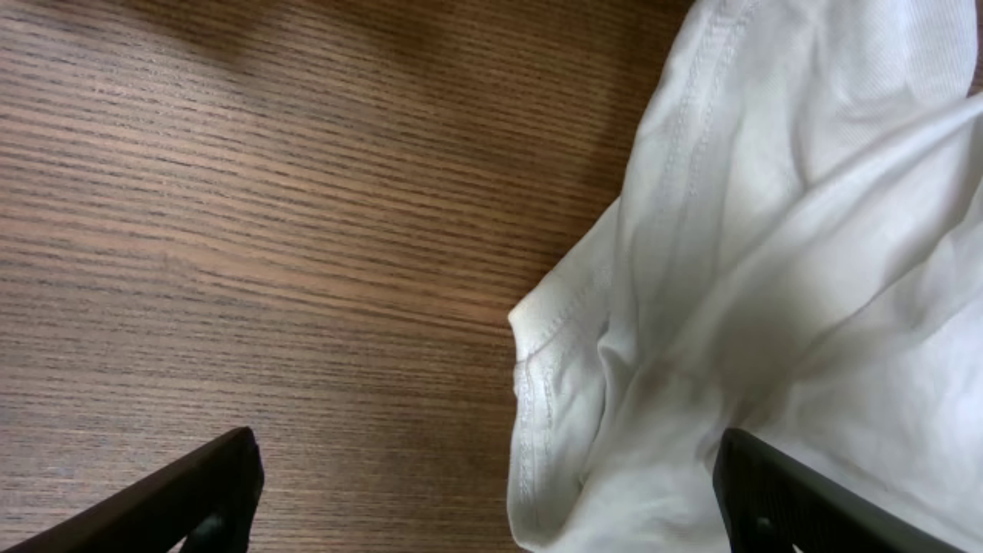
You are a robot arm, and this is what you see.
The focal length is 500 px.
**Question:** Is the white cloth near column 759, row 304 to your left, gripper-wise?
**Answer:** no

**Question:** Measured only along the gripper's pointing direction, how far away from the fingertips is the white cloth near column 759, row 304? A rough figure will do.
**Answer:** 4 cm from the fingertips.

